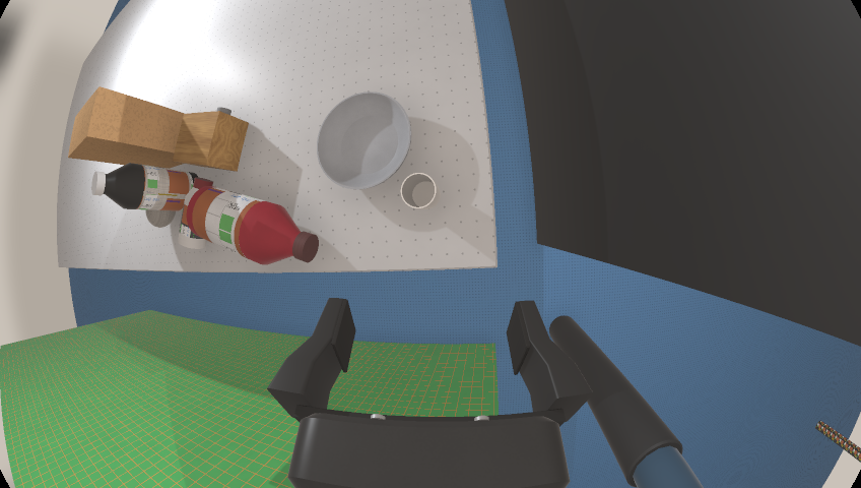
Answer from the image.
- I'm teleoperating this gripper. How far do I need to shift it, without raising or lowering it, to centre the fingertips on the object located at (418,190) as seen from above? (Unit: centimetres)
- roughly 8 centimeters
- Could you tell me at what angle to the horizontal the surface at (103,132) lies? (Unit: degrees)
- roughly 90°
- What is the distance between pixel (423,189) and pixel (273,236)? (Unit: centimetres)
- roughly 16 centimeters
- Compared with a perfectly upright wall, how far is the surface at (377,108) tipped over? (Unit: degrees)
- roughly 54°
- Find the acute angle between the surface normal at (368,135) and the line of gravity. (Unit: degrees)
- roughly 0°
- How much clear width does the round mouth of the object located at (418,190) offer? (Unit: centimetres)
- roughly 3 centimeters
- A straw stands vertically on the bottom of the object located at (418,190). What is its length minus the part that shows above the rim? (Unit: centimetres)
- roughly 3 centimeters
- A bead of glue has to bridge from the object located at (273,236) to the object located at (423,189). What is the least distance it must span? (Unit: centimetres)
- roughly 10 centimeters
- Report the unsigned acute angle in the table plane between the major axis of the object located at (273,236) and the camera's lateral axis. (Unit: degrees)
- roughly 15°
